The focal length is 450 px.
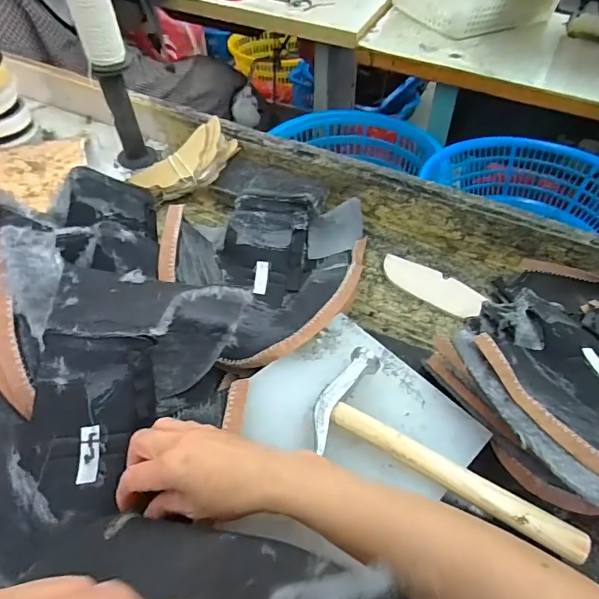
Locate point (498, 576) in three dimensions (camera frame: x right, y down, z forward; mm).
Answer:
(113, 158, 237)

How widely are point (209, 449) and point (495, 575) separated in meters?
0.197

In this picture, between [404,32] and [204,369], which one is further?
[404,32]

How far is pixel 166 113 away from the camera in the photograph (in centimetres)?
72.2

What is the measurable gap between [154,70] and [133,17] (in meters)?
0.684

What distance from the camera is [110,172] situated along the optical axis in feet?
2.387

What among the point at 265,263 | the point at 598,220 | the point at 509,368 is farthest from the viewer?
the point at 598,220

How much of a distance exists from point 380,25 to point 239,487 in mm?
1262

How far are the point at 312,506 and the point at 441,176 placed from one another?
951 mm

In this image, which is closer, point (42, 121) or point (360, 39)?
point (42, 121)

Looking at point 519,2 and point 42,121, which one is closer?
point 42,121

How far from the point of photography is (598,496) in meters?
0.315

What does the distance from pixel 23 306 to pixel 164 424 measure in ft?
0.585

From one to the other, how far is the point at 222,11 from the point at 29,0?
57.1 centimetres

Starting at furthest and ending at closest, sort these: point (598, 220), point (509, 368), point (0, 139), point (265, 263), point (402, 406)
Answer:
1. point (598, 220)
2. point (0, 139)
3. point (265, 263)
4. point (402, 406)
5. point (509, 368)

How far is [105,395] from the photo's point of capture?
382mm

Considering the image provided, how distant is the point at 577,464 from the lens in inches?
12.85

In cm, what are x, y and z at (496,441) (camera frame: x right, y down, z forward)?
(18.7, 13.5, 40.2)

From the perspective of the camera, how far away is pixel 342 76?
1482 mm

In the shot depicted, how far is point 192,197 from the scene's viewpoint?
70.3cm

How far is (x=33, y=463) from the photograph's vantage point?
1.199ft

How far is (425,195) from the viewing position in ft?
1.999

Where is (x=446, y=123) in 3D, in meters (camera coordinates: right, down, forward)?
(0.396, -0.463, 1.186)
